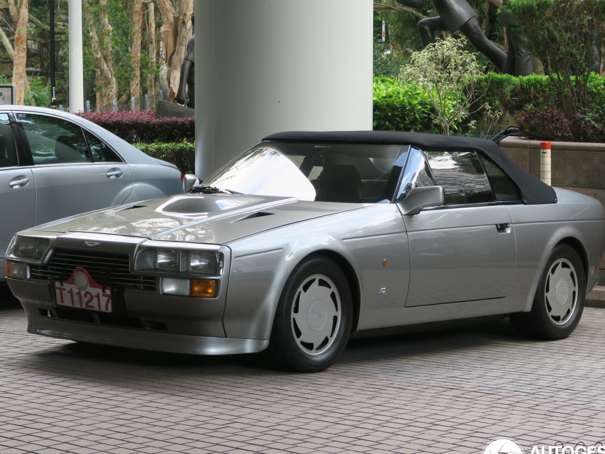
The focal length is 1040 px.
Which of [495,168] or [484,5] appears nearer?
[495,168]

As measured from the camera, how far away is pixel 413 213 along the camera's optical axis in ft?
22.5

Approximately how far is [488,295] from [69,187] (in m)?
3.83

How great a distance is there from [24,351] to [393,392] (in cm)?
263

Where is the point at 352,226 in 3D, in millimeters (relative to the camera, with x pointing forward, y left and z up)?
(6515, -312, 5)

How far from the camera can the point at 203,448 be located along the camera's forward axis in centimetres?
473

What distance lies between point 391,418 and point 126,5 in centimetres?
6594

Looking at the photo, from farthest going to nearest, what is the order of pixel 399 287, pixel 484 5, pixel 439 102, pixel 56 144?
1. pixel 484 5
2. pixel 439 102
3. pixel 56 144
4. pixel 399 287

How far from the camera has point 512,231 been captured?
749 cm

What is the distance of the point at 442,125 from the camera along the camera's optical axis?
778 inches

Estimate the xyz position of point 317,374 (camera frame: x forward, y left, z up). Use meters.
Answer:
(6.39, -0.10, -0.91)

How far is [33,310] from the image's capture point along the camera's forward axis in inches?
262

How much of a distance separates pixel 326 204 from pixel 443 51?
19.0 m

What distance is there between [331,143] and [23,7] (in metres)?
50.3

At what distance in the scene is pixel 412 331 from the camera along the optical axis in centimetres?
708

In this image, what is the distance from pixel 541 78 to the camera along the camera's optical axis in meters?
21.5

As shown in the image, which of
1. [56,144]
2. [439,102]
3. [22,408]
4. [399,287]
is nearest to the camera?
[22,408]

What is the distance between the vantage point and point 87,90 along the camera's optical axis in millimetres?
79645

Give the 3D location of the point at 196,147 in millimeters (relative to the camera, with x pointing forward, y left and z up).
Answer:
(11514, 1173, 880)

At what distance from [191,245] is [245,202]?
106cm

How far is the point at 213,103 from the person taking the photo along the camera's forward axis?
1095cm

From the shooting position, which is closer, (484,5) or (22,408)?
(22,408)
